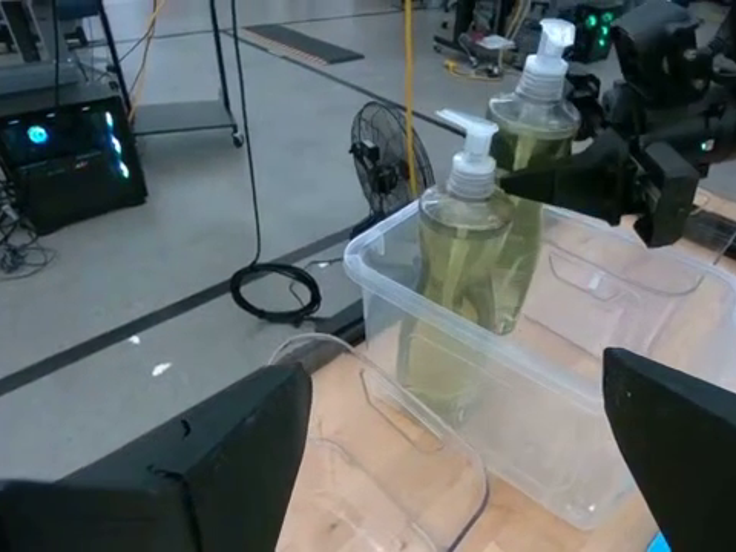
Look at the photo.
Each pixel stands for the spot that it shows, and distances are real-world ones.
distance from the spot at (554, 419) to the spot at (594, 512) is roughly 9.4 centimetres
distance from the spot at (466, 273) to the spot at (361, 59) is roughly 463.0 centimetres
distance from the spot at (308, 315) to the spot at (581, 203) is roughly 150.8 centimetres
